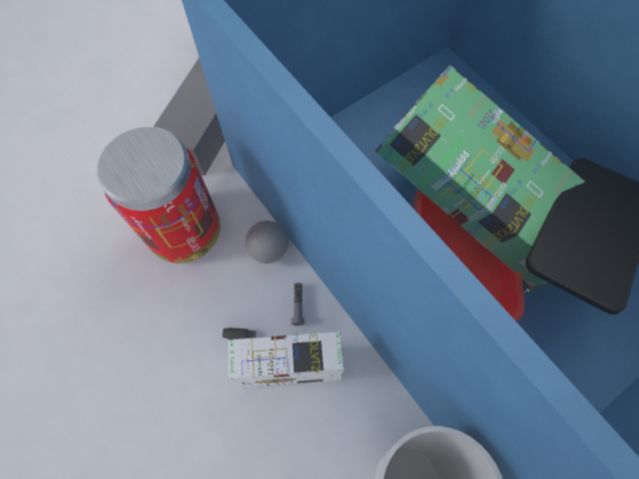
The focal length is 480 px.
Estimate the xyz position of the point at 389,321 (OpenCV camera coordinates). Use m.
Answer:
(0.048, 0.057, 0.328)

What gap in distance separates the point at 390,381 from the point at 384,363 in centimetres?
1.6

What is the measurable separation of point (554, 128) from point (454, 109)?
0.160m

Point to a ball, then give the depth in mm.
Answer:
(267, 241), 419 mm

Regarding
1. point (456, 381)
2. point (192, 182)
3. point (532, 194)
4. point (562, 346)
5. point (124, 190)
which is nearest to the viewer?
point (456, 381)

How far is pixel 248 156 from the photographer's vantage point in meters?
0.407

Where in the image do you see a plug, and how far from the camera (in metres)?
[238, 333], 0.418 metres

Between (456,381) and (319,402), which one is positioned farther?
(319,402)

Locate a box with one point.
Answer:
(286, 359)

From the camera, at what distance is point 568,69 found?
1.435 ft

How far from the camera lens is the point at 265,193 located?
435 mm

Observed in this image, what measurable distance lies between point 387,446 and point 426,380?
9.2cm

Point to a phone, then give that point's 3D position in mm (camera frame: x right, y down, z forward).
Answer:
(591, 239), at (211, 0, 369)

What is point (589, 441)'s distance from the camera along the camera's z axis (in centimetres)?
18.9

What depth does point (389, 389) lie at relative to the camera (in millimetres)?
407

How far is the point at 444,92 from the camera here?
1.307ft

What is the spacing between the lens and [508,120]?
407 millimetres

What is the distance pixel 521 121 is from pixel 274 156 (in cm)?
31.4

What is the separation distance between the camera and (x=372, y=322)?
14.60 inches

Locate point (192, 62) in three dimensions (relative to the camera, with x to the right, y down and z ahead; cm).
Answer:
(-14.7, -20.4, 54.8)

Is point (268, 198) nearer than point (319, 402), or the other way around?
point (319, 402)
